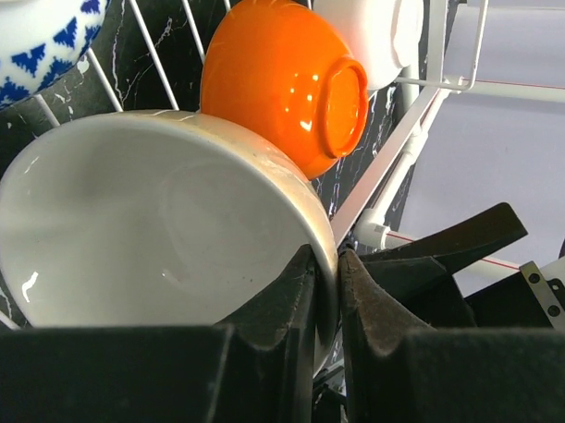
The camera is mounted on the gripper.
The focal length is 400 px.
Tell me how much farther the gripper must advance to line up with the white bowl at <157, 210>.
0.019m

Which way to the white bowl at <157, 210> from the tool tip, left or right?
left

